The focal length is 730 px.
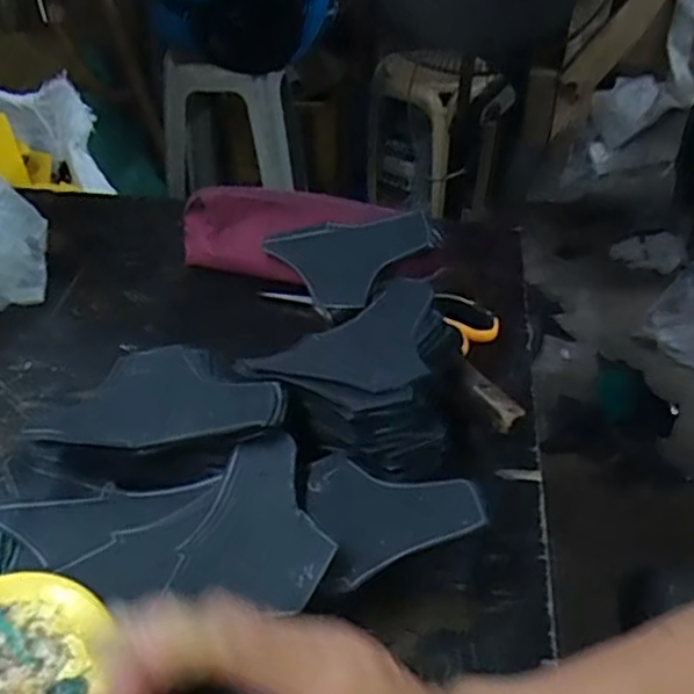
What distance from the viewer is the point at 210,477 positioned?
0.44 meters

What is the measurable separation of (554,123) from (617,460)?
1.06 metres

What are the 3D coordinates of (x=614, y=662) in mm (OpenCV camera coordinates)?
(112, 132, 305)

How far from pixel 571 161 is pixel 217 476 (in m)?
1.64

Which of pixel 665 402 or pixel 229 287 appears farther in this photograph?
pixel 665 402

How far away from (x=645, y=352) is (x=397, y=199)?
892 mm

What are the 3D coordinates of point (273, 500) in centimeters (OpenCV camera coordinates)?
(-4.1, 8.6, 40.8)

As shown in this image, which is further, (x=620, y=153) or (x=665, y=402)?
(x=620, y=153)

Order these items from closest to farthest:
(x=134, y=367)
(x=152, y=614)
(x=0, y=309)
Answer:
(x=152, y=614), (x=134, y=367), (x=0, y=309)

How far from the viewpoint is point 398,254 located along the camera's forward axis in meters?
0.60

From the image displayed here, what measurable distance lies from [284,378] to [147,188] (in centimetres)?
179.4

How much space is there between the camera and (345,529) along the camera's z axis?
1.351ft

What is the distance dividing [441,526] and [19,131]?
0.90 meters

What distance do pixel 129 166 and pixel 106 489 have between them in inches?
69.33

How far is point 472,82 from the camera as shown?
4.733ft

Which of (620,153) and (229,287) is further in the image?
(620,153)

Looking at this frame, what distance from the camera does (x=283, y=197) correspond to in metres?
0.64

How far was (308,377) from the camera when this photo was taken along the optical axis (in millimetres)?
456

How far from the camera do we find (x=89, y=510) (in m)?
0.43

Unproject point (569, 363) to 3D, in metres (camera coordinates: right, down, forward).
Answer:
(0.503, 0.038, 1.647)

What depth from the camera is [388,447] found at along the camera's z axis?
456mm

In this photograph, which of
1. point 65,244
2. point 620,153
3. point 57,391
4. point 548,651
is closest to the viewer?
point 548,651

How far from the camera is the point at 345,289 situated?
0.61 meters
